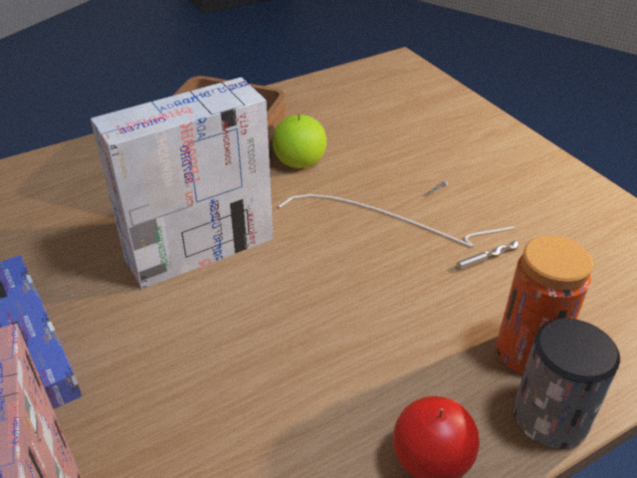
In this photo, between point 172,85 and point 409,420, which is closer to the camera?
point 409,420

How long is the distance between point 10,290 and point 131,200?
0.572ft

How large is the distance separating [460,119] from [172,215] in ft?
1.768

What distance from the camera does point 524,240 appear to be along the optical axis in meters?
0.888

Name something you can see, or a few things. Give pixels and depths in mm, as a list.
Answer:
- can (565,382): 596 mm

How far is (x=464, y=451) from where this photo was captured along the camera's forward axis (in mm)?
593

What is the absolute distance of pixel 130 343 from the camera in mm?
757

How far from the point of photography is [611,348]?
0.612 meters

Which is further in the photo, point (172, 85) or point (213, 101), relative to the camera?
point (172, 85)

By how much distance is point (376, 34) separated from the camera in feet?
10.752

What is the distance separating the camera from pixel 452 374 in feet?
2.381

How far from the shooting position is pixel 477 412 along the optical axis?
69.0cm

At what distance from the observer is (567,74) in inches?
117.54

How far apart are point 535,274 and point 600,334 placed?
7.7cm

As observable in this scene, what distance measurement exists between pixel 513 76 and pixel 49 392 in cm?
268.3

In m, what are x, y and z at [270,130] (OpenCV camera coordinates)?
(-0.070, -0.158, 1.008)

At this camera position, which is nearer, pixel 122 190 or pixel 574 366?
pixel 574 366

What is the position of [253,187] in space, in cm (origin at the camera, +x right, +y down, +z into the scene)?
(-7.7, -6.1, 81.8)
